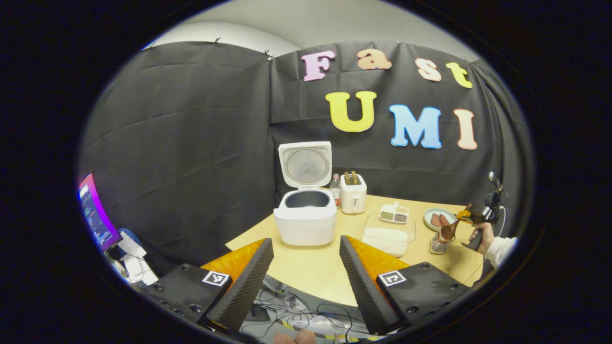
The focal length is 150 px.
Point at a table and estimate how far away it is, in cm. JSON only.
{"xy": [315, 267], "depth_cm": 47.4}
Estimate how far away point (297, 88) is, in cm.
111.9
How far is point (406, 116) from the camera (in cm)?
78.4
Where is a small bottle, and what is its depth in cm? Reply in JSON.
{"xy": [335, 188], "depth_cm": 84.7}
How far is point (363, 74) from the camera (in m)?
0.818
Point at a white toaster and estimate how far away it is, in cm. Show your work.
Pixel: (353, 194)
Edge pixels: (340, 192), (366, 192)
Apparent size = 366 − 340 = 26 px
Actual size ≈ 14.3 cm
Depth = focal length × actual size / apparent size = 150 × 14.3 / 26 = 82.5 cm
